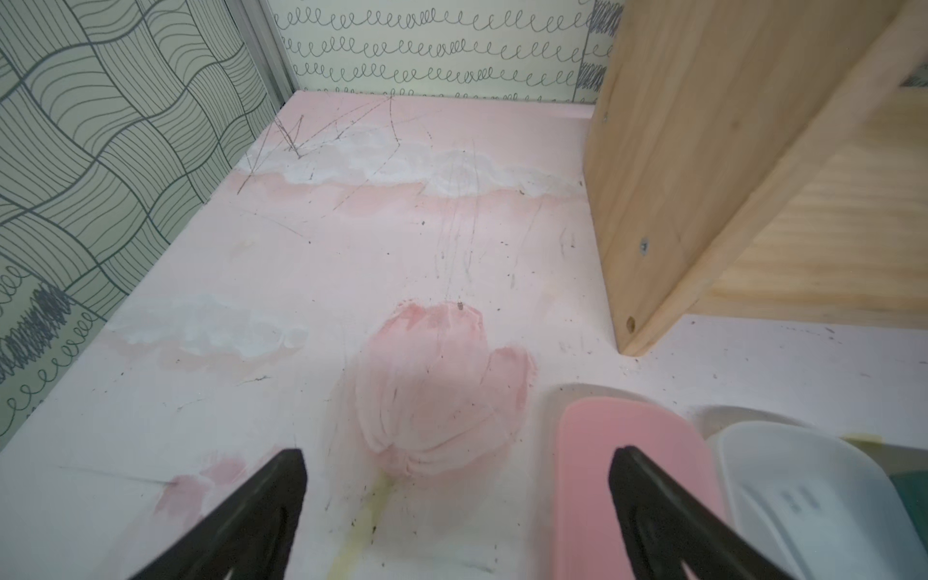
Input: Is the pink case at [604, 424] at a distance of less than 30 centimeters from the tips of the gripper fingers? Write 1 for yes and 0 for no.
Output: 1
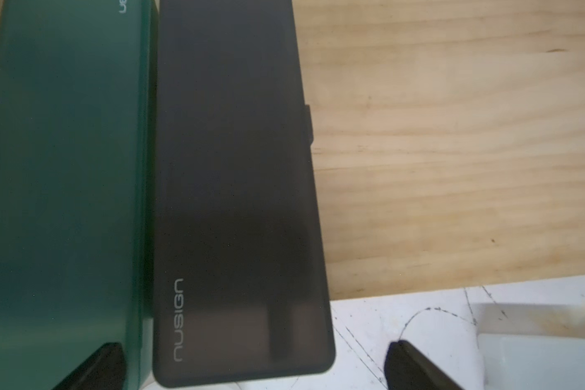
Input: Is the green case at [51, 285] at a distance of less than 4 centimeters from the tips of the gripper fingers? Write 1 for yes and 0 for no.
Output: 0
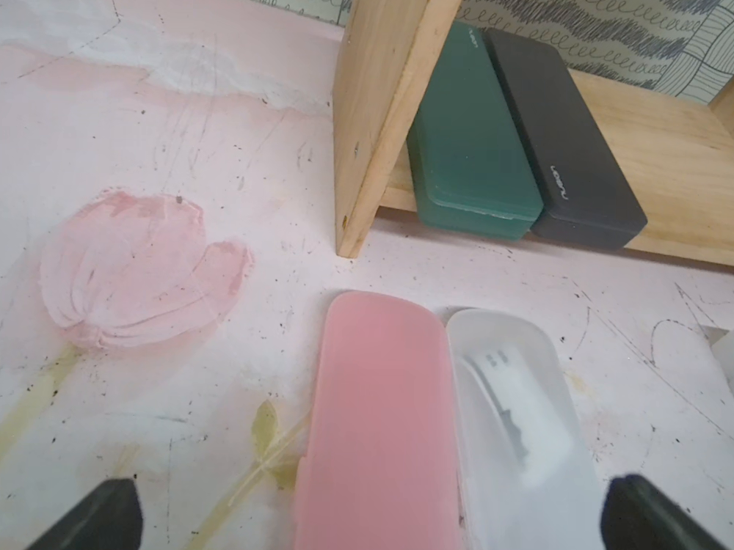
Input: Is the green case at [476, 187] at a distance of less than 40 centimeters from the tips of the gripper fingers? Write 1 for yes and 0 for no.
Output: 1
